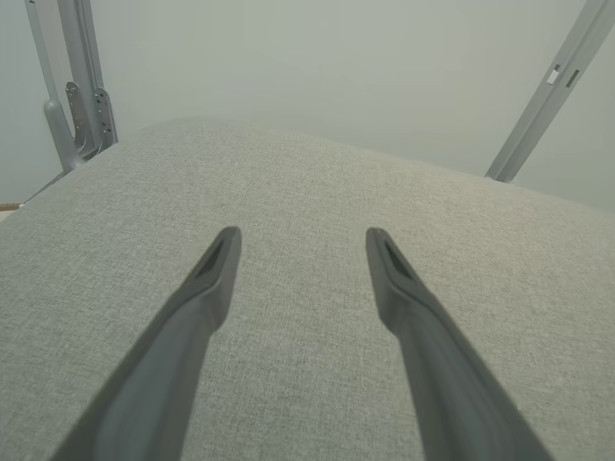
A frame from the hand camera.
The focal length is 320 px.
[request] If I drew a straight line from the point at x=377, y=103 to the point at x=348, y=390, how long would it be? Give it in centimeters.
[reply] Roughly 63.6 centimetres.
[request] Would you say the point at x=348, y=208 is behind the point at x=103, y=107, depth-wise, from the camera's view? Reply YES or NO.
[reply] NO
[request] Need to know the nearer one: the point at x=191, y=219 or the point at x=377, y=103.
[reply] Pretty sure it's the point at x=191, y=219.
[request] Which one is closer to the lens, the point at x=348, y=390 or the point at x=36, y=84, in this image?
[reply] The point at x=348, y=390, I think.
